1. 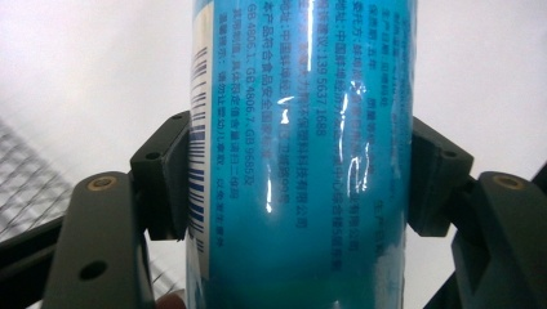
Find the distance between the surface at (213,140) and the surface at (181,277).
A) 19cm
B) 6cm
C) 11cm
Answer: A
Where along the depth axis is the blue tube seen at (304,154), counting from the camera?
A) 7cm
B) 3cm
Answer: A
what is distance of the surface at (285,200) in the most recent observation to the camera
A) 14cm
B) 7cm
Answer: B
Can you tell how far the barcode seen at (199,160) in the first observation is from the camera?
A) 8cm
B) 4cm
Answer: A
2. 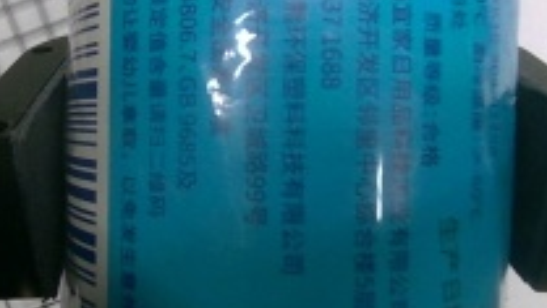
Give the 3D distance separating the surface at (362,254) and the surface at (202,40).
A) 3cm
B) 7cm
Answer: A
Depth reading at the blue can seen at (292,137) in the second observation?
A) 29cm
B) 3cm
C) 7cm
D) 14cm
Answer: C
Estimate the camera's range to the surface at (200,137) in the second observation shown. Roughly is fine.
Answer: 7cm.
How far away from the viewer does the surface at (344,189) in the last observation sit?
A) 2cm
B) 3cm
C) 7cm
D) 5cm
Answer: C
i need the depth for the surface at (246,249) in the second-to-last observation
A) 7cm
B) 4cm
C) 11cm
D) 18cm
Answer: A
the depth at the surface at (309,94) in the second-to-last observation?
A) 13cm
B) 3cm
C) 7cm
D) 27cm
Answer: C
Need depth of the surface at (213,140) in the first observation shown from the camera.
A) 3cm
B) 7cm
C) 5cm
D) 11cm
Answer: B
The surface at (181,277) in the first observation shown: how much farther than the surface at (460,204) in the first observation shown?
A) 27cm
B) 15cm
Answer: B
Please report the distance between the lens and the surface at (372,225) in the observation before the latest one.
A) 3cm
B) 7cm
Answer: B
